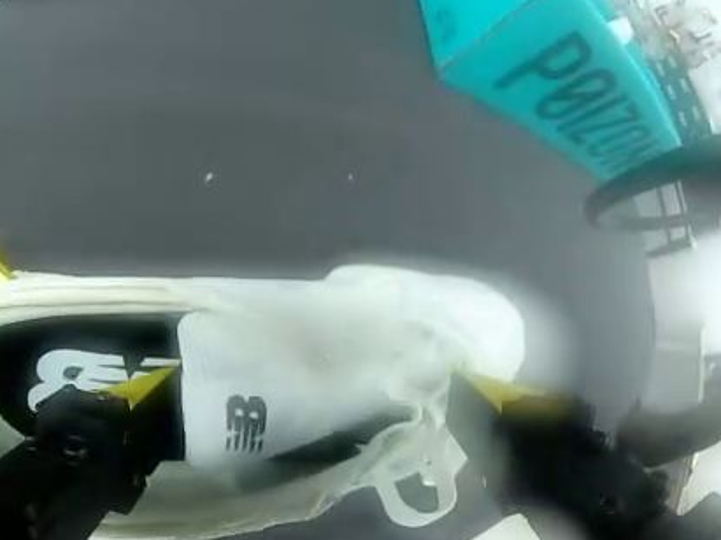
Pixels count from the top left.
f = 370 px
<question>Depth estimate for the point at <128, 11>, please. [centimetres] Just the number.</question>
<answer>15.9</answer>
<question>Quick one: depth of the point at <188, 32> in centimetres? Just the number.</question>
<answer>18.1</answer>
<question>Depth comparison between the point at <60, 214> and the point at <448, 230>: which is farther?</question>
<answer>point at <448, 230></answer>
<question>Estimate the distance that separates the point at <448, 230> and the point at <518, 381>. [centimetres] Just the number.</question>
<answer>14.6</answer>
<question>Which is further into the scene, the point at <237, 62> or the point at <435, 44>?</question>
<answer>point at <435, 44></answer>
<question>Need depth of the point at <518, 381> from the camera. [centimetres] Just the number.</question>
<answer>28.9</answer>
